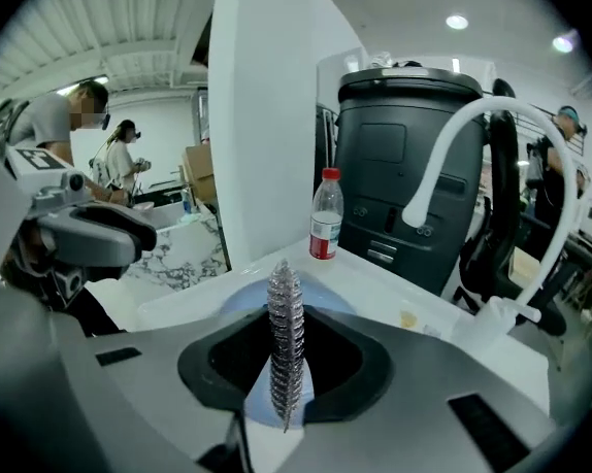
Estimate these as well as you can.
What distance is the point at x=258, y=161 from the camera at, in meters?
approximately 0.318 m
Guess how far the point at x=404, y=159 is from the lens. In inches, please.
approximately 15.6 in
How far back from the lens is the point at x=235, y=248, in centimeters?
approximately 47.2 cm
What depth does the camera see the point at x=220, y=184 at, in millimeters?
approximately 418 mm
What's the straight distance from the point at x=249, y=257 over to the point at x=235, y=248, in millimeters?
approximately 95 mm
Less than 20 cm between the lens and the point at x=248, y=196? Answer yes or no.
no
